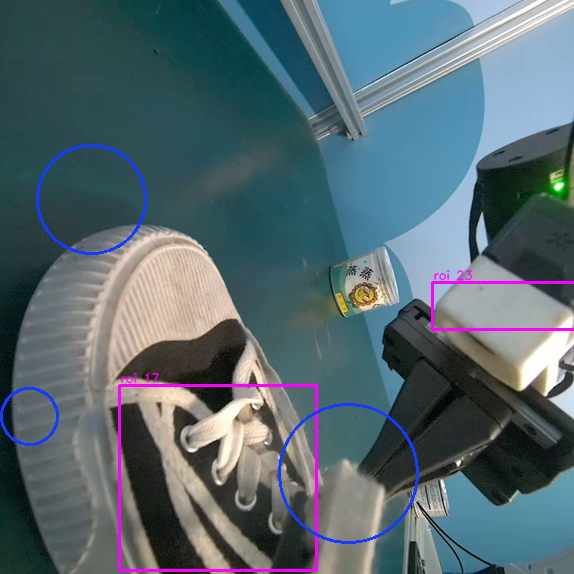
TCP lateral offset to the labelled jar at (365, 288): Right 8 cm.
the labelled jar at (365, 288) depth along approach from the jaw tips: 36 cm.
